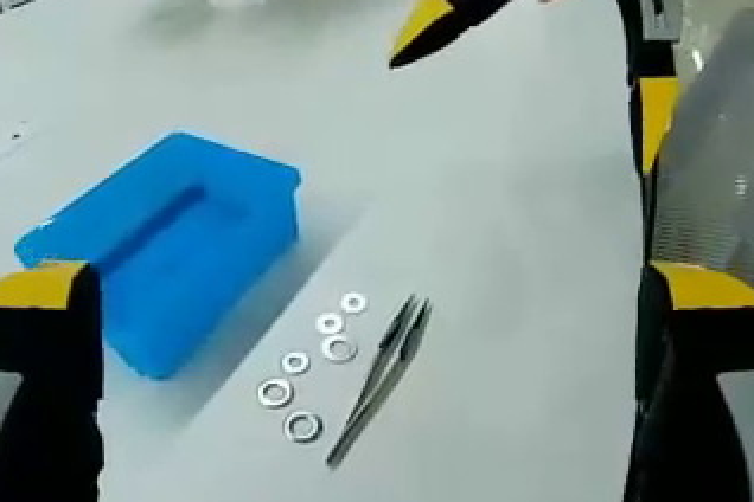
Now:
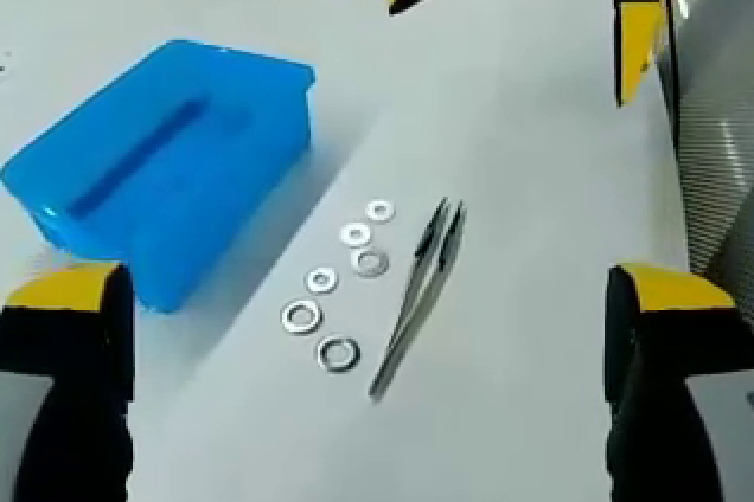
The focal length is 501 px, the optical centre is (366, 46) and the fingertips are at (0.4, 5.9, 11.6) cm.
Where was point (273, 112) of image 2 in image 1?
[263, 208]
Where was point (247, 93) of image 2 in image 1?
[240, 190]
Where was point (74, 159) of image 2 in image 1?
[83, 237]
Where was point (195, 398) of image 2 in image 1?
[177, 456]
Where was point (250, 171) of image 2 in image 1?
[239, 261]
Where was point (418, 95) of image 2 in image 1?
[404, 189]
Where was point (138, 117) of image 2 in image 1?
[141, 202]
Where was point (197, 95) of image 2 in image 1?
[196, 184]
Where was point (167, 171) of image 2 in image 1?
[164, 254]
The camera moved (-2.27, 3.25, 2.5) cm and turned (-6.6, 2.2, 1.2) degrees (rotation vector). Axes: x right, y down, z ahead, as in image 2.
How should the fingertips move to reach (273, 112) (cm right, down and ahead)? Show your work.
In image 1: (263, 208)
Lens distortion: too large to triangulate
Estimated depth ~ 26.8 cm
Right of the camera = (x - centre x) * depth / focal length = (273 - 366) * 26.8 / 501 = -5.0 cm
Down from the camera = (y - centre y) * depth / focal length = (112 - 46) * 26.8 / 501 = 3.5 cm
From the fingertips = (right, down, depth) - fingertips = (-5.0, 3.5, 26.8) - (0.4, 5.9, 11.6) = (-5.4, -2.4, 15.2) cm
Would the fingertips close on that exact spot? no
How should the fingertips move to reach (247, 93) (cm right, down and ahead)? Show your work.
In image 1: (240, 190)
Lens distortion: too large to triangulate
Estimated depth ~ 32.9 cm
Right of the camera ~ -8.0 cm
Down from the camera ~ 3.2 cm
From the fingertips = (right, down, depth) - fingertips = (-8.0, 3.2, 32.9) - (0.4, 5.9, 11.6) = (-8.4, -2.7, 21.3) cm
Would the fingertips close on that exact spot? no
